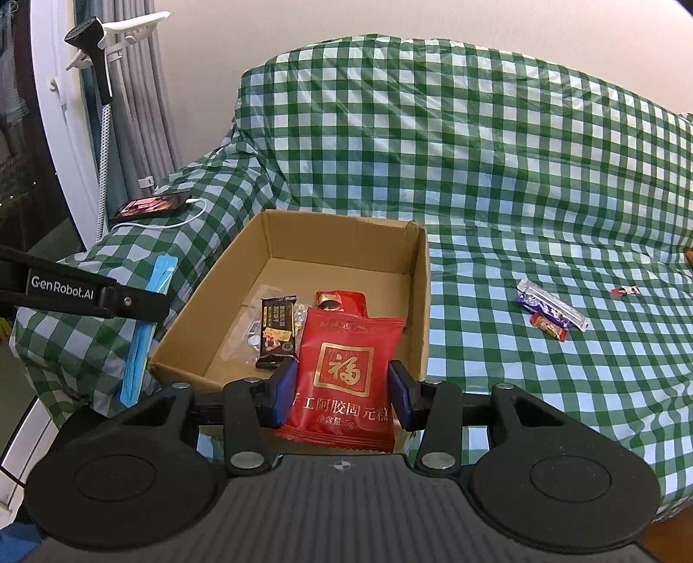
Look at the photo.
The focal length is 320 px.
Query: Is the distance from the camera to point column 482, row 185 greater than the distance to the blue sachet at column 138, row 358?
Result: yes
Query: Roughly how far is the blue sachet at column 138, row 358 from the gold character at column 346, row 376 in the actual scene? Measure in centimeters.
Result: It's about 14 centimeters.
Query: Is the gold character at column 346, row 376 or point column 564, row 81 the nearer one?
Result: The gold character at column 346, row 376 sits closer.
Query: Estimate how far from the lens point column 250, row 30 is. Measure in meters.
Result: 0.68 meters from the camera.
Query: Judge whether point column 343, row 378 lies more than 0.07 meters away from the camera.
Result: yes
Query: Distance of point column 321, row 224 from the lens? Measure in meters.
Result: Looks like 0.53 meters.
